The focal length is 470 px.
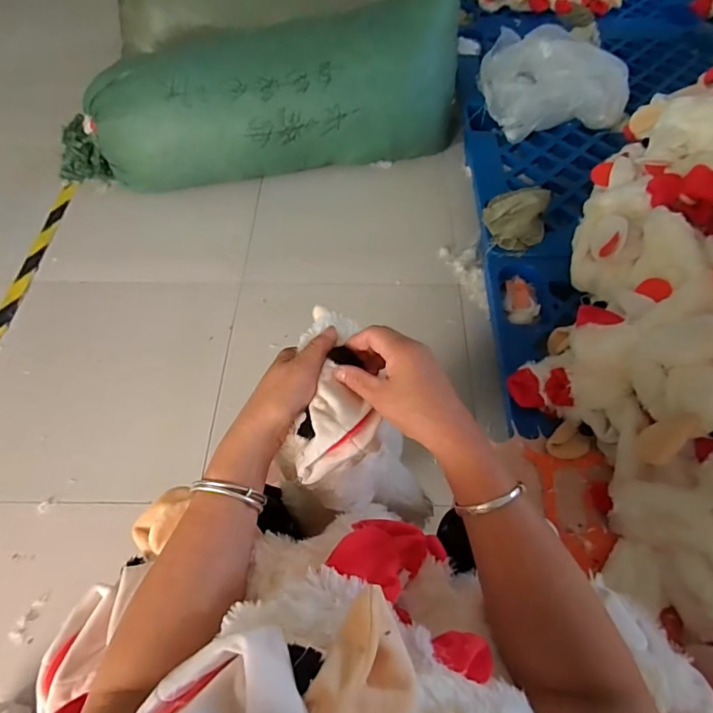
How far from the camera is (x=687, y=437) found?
69.6 centimetres

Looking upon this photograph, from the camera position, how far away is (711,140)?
1.019 m

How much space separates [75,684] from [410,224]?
1.249 m

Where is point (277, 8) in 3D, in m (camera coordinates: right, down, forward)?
(-0.284, -1.253, 1.714)

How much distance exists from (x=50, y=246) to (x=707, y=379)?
1.582 metres

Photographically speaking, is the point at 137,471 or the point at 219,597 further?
the point at 137,471

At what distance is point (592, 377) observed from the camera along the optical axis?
849mm

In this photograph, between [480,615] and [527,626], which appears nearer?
[527,626]

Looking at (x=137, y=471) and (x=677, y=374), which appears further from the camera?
(x=137, y=471)

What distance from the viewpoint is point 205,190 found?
149.5cm

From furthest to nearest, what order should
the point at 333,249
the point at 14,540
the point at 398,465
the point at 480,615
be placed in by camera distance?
the point at 333,249 > the point at 14,540 > the point at 398,465 > the point at 480,615

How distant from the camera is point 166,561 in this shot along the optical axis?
1.220 ft

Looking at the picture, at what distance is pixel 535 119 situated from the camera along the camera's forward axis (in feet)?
4.548

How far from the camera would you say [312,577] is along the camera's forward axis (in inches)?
14.04

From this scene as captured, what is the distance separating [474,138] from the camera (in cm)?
146.0

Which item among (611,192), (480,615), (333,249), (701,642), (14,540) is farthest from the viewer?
(333,249)

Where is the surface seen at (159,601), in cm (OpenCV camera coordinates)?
(-14.6, 18.3, 35.3)

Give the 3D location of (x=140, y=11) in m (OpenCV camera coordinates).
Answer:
(-0.731, -1.169, 1.625)

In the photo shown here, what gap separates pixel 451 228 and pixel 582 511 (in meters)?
0.879

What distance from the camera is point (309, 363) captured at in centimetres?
43.7

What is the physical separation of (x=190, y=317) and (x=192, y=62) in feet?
2.314

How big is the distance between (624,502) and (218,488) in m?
0.677

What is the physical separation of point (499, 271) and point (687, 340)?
18.32 inches
